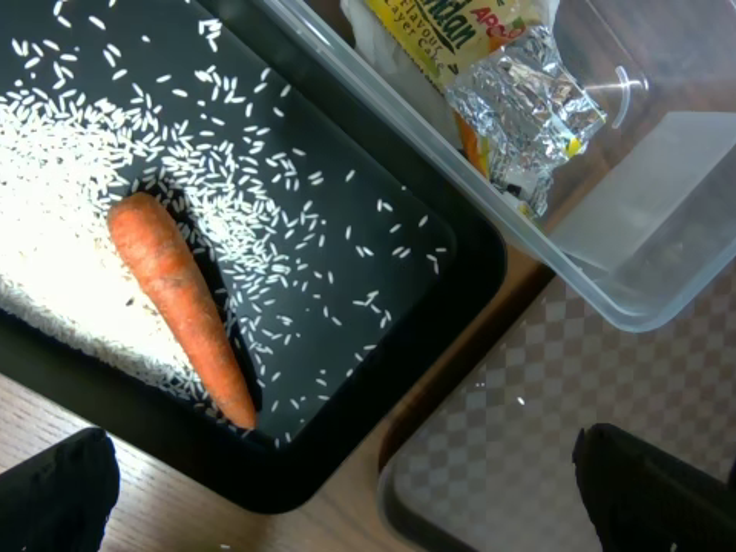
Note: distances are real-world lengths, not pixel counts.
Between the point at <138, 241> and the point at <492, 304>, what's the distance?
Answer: 7.6 inches
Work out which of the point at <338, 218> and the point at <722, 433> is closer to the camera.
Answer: the point at <338, 218>
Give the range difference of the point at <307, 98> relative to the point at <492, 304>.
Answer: -2.2 inches
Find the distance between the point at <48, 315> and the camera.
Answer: 9.4 inches
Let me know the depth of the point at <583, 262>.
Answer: 8.9 inches
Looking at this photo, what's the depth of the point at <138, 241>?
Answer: 8.4 inches
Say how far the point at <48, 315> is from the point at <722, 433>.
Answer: 17.0 inches
